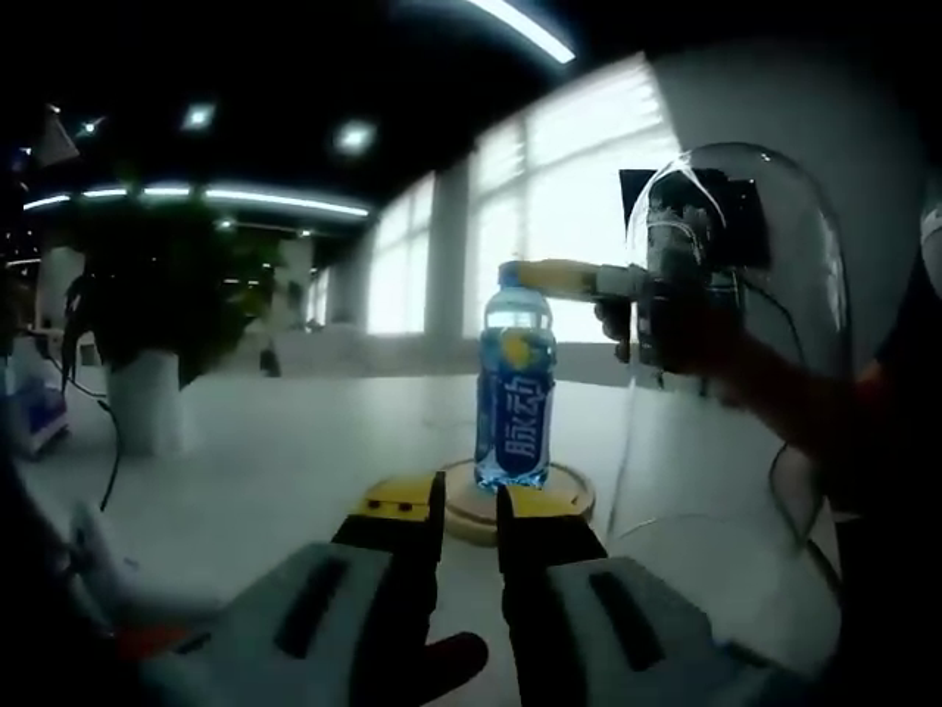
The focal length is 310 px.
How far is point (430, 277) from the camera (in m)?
2.909
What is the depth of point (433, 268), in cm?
288.7
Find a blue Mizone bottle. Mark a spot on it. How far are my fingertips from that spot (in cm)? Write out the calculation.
Where the fingertips would meet: at (471, 461), depth ≈ 12.4 cm
Blue Mizone bottle: at (518, 345), depth ≈ 24.9 cm
Forward = object depth − fingertip depth = 24.9 − 12.4 = 12.5 cm
Right of the fingertips ≈ 3.6 cm
Down from the fingertips ≈ -4.7 cm
Straight-line distance = √(forward² + right² + down²) = √(12.5² + 3.6² + (-4.7)²) = 13.8 cm
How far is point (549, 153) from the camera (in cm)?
189.0
